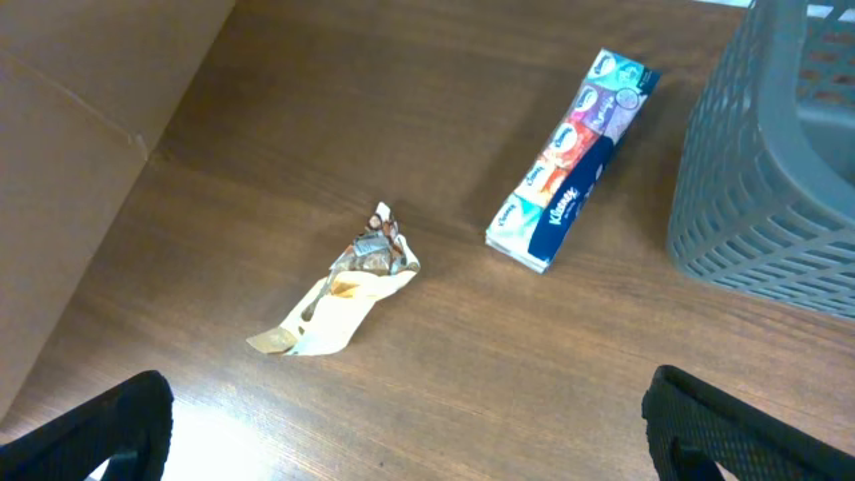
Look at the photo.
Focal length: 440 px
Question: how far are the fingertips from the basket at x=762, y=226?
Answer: 11.2 in

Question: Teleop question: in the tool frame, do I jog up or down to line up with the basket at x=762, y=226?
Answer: down

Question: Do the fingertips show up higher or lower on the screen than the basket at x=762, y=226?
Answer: lower

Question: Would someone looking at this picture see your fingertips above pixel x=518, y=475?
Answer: yes

